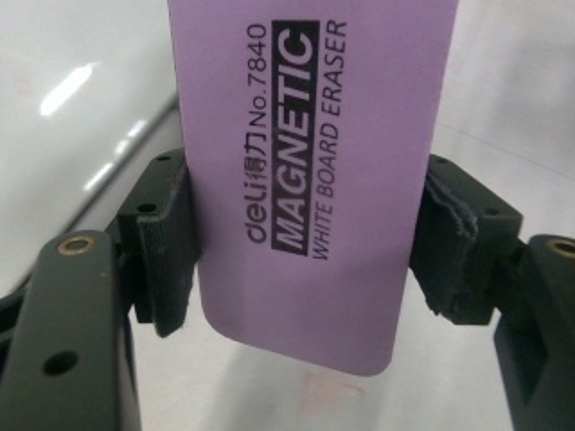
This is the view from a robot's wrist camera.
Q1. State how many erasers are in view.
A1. One eraser

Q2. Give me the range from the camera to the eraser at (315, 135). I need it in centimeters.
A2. It's roughly 8.4 cm from the lens.

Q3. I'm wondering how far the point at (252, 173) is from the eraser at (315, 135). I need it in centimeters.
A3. It comes to 1.8 cm.

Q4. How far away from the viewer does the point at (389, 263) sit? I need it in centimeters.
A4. I'd say 9.3 cm.

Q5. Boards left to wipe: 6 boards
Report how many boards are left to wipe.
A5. There are 6 boards left to wipe.

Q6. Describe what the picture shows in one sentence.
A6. A black two-fingered gripper holds a purple Deli magnetic whiteboard eraser above a pale, whitish surface.

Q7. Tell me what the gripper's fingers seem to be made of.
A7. Black plastic with dark, soft-looking pads

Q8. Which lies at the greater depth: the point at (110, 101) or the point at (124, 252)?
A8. It would be the point at (110, 101).

